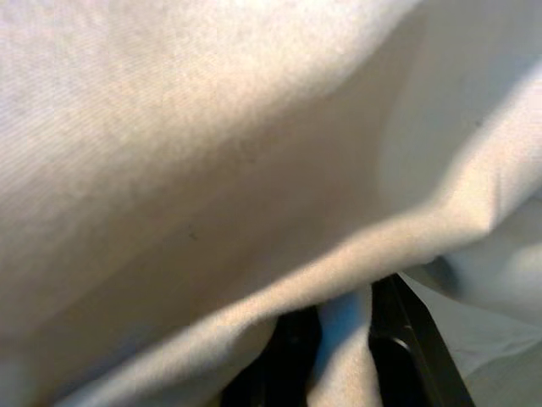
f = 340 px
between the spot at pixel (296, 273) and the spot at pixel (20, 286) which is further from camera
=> Farther: the spot at pixel (20, 286)
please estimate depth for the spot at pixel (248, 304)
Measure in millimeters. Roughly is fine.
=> Around 61 millimetres.
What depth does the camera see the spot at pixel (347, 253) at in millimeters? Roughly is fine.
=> 64 millimetres or so.
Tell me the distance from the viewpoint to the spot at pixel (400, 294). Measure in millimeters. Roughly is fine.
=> About 68 millimetres.
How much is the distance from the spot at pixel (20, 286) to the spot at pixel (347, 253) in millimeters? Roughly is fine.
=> That's roughly 87 millimetres.
